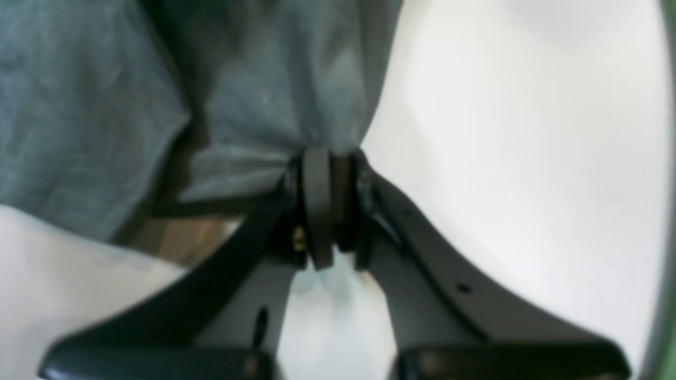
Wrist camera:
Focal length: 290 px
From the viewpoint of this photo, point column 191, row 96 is 12.0 cm away.
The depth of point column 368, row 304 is 12.5 cm.
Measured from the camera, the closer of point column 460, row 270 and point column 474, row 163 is point column 460, row 270.
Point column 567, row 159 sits 11.9 cm from the camera.
